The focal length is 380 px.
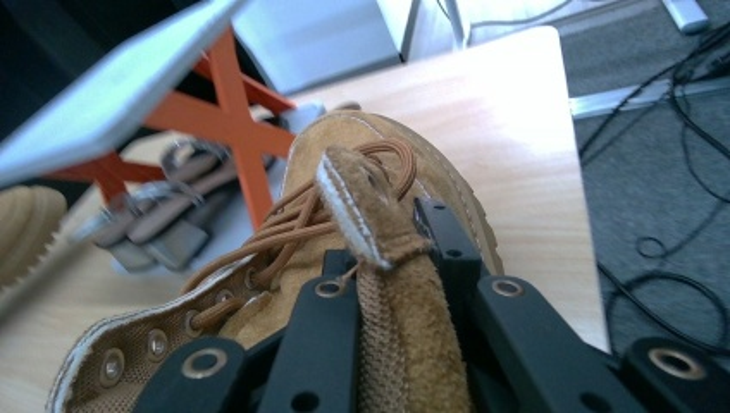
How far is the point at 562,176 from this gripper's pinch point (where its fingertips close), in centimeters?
22.1

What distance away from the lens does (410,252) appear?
75 mm

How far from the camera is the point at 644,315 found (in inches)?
30.45

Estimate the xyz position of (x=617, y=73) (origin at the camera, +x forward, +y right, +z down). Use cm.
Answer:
(119.4, 81.4, -42.7)

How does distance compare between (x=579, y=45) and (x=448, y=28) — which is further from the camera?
(x=448, y=28)

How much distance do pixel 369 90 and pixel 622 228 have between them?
2.515 ft

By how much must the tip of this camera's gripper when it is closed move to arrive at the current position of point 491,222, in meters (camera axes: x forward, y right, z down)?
(0.168, 0.087, 0.006)

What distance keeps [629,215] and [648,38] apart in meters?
0.724

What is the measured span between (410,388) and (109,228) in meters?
0.427

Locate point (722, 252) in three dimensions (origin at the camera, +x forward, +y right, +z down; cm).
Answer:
(78.3, 75.4, 9.8)

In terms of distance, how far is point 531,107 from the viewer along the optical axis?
0.340 m

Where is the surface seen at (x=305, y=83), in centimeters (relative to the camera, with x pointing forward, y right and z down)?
(201.5, -31.5, -66.0)

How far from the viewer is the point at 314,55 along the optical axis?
1.876 metres

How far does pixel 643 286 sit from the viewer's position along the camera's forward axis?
0.806 metres

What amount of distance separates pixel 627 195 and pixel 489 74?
769 millimetres

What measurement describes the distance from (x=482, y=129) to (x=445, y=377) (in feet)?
1.043

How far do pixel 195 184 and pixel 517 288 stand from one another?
0.415 m

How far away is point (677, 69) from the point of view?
42.34 inches

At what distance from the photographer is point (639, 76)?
113.9 cm

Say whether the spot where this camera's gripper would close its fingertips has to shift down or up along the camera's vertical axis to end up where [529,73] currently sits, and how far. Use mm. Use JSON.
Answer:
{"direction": "up", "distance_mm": 139}

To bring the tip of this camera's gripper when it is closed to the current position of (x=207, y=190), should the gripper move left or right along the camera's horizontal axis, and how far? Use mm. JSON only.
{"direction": "left", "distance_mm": 178}

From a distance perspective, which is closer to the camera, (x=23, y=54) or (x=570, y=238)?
(x=570, y=238)

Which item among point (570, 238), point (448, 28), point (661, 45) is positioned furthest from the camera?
point (448, 28)

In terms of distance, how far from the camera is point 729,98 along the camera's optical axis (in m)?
0.983

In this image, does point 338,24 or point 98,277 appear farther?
point 338,24

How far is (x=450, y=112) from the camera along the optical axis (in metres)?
0.386

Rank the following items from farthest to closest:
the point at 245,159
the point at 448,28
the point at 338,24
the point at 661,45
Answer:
the point at 448,28 → the point at 338,24 → the point at 661,45 → the point at 245,159
